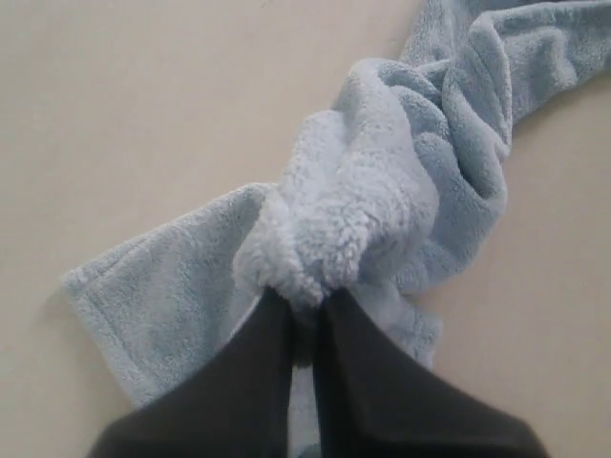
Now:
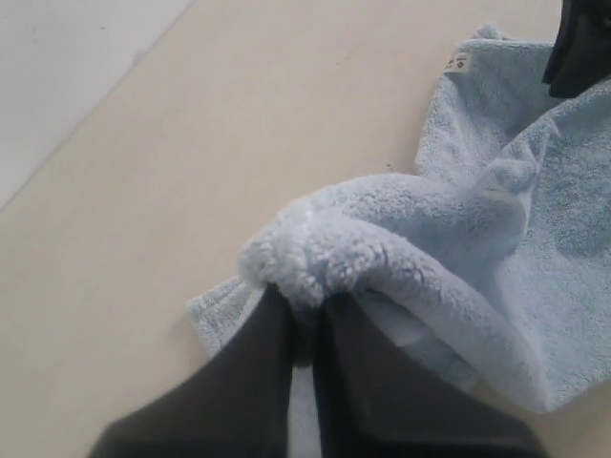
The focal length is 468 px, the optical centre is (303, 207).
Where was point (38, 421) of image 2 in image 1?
out of view
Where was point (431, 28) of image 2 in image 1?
out of view
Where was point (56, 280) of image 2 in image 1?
out of view
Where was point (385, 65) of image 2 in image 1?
[320, 15]
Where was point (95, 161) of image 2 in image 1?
out of view
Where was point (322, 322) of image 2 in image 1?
on the gripper
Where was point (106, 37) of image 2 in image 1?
out of view
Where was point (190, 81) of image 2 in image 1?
[67, 15]
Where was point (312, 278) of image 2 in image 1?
moved
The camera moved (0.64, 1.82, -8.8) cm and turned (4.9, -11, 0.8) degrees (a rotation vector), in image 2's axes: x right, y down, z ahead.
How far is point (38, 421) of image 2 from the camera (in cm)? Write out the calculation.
Match in image 1: out of view, so can't triangulate
Depth by eye: about 43.0 cm
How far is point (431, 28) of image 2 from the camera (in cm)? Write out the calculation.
Match in image 1: out of view, so can't triangulate
Depth by eye: about 53.0 cm
